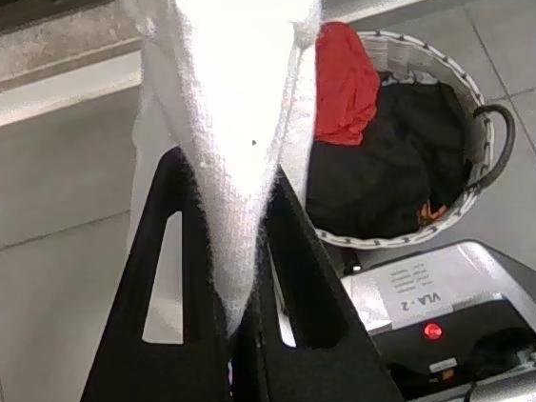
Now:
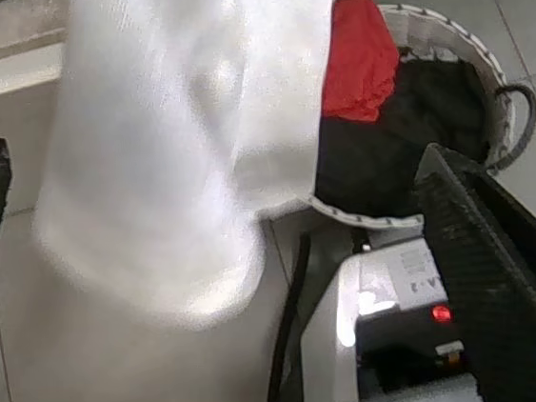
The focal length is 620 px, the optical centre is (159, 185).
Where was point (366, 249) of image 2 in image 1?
[356, 270]
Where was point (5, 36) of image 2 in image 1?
out of view
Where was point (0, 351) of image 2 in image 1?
out of view
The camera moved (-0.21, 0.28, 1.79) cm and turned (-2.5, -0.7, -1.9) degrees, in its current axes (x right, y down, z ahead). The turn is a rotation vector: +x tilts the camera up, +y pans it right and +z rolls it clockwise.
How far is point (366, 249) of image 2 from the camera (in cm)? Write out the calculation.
In image 1: (356, 270)
Lens distortion: small
Without the rotation = (356, 270) rotated by (2.5, 0.7, 1.9) degrees = (361, 249)
Shift in x = 361 - 366 = -5 px, too small to triangulate
Estimated depth ≈ 98.0 cm
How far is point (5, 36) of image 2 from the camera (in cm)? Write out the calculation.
In image 1: out of view, so can't triangulate
Estimated depth ≈ 113.7 cm
